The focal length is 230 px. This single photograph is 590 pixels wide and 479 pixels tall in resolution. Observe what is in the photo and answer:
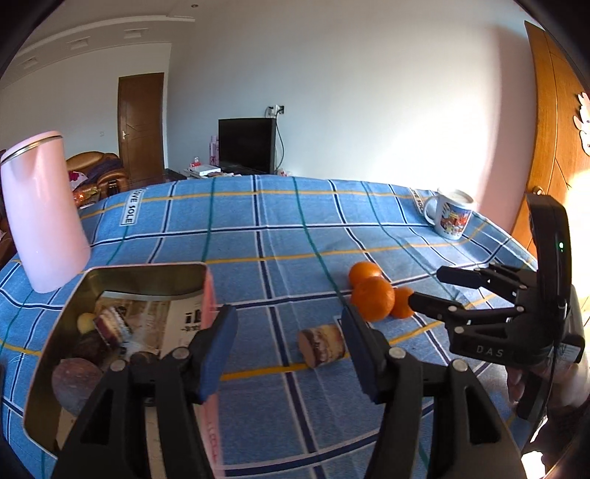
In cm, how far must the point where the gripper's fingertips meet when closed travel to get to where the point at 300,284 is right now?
12.7

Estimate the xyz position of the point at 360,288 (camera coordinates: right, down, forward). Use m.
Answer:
(0.071, 0.036, 0.215)

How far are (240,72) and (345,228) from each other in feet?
7.05

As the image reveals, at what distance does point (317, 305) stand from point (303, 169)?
4.954 feet

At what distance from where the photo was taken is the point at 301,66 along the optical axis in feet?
3.97

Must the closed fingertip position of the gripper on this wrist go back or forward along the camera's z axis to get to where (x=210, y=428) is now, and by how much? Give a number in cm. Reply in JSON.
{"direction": "back", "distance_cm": 3.6}

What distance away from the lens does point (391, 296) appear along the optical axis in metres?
0.20

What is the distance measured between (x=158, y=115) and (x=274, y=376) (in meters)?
4.59

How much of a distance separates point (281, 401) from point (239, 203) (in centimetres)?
31.5

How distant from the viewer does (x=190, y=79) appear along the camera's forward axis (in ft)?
7.41

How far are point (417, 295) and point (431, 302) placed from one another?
0.01 metres

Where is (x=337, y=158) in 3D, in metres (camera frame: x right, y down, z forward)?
(0.320, -0.608, 1.361)

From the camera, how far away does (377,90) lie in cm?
97.6

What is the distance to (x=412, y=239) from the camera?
0.38 m

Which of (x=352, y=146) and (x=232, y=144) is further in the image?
(x=232, y=144)

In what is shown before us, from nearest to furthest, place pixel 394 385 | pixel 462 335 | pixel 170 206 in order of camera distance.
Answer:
pixel 394 385
pixel 462 335
pixel 170 206

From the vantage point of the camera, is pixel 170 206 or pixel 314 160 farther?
pixel 314 160

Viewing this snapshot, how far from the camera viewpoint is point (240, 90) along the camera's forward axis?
1.71m

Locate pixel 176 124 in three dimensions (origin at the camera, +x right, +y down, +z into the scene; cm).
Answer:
(-185.1, -210.9, 295.1)

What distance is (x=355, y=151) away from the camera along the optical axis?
125.3 centimetres

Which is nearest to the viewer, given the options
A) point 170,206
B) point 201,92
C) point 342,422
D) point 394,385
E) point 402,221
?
point 394,385

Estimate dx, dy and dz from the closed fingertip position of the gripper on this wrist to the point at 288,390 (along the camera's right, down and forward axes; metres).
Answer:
(0.000, 0.071, 0.018)

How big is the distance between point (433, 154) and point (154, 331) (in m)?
1.30

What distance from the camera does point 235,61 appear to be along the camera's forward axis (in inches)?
62.72

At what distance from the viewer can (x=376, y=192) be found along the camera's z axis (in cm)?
45.5

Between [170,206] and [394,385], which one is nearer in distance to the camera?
[394,385]

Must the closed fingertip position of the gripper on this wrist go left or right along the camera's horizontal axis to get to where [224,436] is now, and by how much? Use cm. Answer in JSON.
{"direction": "left", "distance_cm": 4.4}
